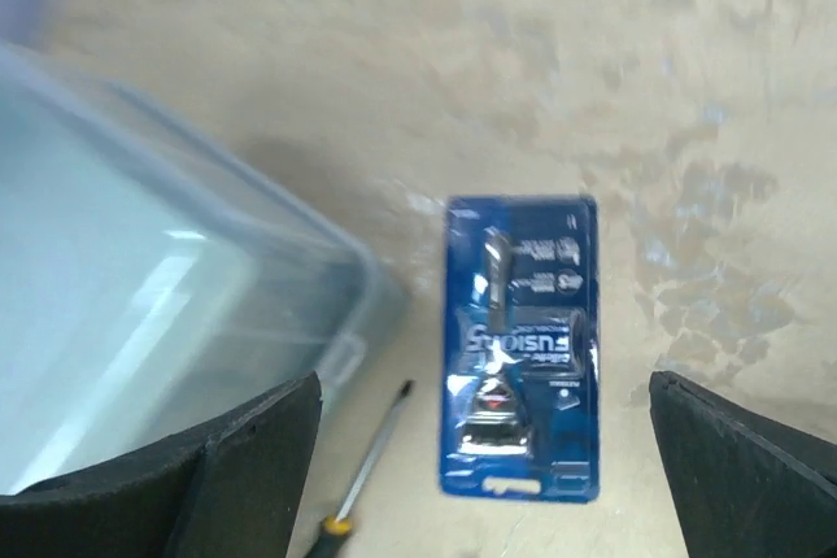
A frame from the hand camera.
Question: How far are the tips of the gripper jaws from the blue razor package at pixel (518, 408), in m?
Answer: 0.223 metres.

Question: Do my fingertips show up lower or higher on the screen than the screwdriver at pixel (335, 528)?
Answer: Higher.

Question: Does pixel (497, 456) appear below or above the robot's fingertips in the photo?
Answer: Below.

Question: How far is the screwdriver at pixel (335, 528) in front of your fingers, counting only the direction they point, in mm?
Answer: 45 millimetres.

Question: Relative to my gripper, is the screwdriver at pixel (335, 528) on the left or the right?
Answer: Left.

